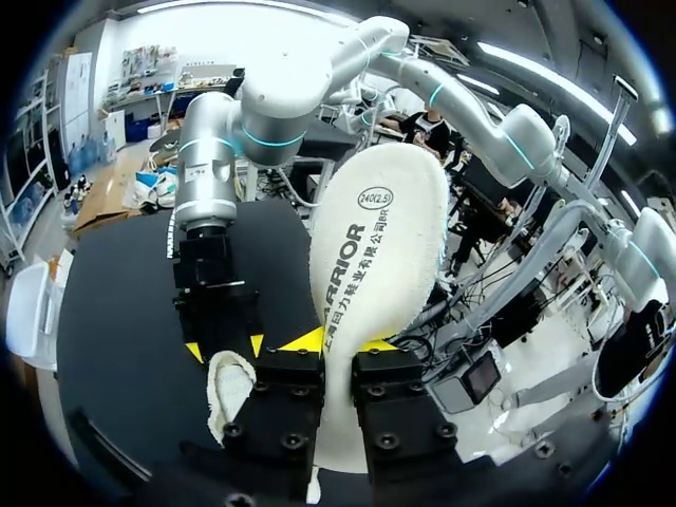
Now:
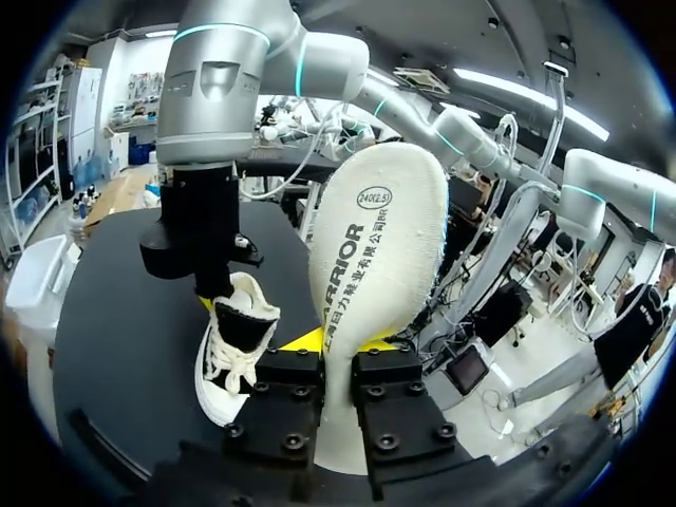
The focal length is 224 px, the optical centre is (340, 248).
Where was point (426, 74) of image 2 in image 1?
[444, 44]
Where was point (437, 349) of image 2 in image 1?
[453, 350]
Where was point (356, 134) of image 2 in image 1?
[375, 105]
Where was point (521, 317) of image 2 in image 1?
[538, 322]
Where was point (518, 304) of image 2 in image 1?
[537, 310]
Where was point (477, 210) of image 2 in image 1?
[504, 201]
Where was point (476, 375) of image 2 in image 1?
[490, 382]
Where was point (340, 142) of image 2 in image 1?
[356, 112]
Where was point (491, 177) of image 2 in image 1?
[538, 184]
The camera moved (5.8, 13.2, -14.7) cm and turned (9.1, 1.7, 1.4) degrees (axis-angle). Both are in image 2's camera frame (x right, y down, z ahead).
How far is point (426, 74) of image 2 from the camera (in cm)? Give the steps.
Same point in image 1: (444, 44)
Lens distortion: too large to triangulate
Depth: about 327.8 cm
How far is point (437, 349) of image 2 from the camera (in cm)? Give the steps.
Same point in image 1: (453, 350)
Lens distortion: too large to triangulate
Depth: about 110.1 cm
